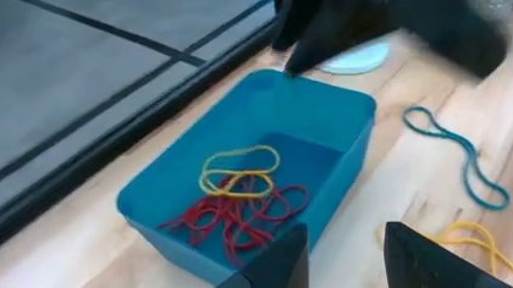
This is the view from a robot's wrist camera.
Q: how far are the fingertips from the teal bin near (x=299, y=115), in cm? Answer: roughly 27.8 centimeters
